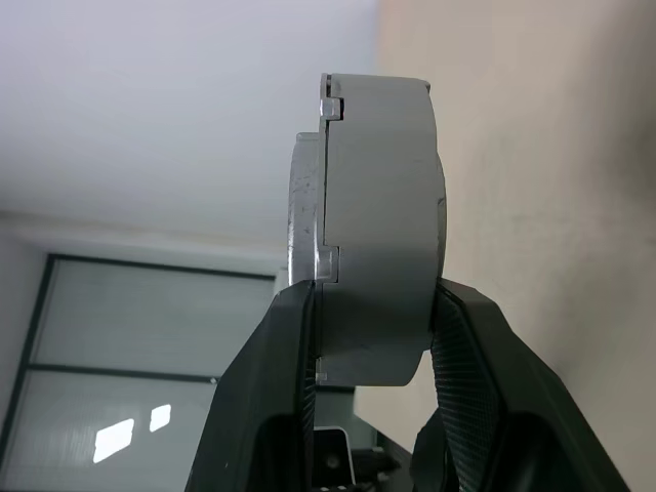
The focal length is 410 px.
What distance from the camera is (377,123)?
0.096 meters

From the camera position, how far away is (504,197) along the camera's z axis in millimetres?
245

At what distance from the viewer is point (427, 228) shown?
0.086m

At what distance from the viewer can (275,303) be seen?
0.079 metres

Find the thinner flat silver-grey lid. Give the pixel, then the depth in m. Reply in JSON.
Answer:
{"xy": [306, 199], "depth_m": 0.102}

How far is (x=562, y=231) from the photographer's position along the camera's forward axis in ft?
0.633

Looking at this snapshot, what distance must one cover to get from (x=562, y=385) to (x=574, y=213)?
0.149m

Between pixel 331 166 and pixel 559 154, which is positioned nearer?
pixel 331 166

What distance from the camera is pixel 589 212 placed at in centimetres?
17.6

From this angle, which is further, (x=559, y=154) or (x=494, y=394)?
(x=559, y=154)

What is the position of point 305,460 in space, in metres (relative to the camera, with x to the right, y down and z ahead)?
(-0.003, 0.034, 0.063)

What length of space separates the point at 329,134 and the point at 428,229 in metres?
0.032

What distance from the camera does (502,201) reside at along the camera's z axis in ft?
0.807

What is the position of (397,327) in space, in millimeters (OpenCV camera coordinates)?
(16, 18, 89)

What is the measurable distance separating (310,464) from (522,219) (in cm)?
20.0

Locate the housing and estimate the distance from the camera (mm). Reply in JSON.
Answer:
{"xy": [374, 227], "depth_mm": 87}

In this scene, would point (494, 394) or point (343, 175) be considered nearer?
point (494, 394)

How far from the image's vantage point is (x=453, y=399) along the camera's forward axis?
0.077m
